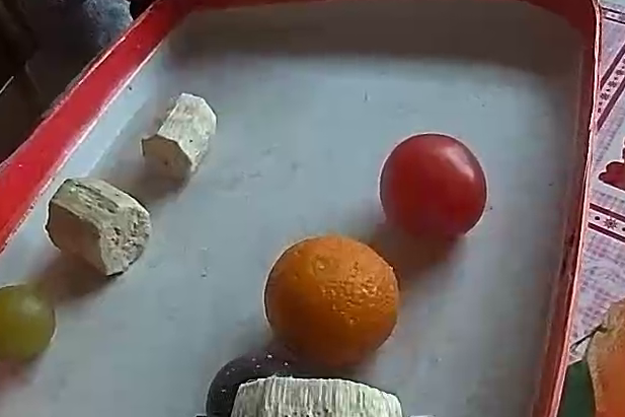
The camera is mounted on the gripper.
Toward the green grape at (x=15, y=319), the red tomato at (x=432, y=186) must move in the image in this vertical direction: down.
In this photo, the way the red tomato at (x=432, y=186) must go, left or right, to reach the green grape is left.
